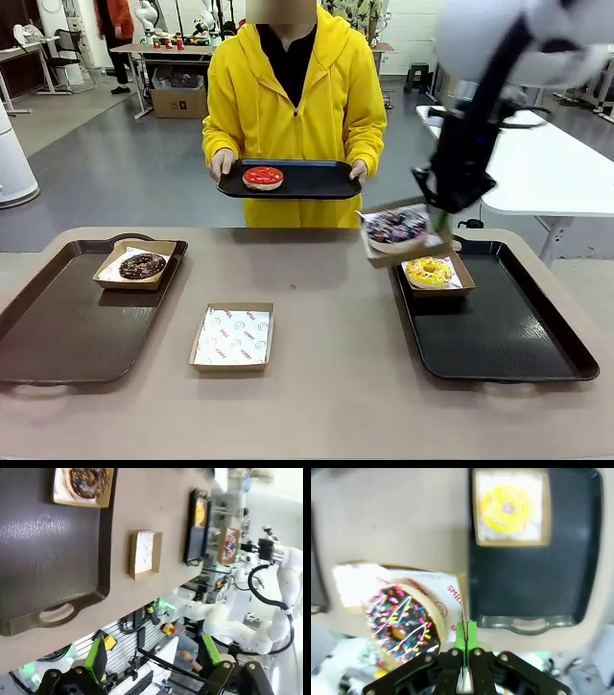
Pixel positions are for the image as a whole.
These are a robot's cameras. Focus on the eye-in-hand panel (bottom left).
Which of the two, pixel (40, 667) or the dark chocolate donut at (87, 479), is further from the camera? Pixel (40, 667)
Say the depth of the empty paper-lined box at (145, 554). 21.9 inches
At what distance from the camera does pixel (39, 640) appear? 12.2 inches
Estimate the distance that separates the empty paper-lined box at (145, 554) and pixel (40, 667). 19.6 inches
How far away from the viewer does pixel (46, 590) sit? 11.9 inches
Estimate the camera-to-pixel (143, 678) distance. 39.3 inches
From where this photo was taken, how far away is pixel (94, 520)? 14.0 inches
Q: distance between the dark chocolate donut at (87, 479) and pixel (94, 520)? 4.0 inches
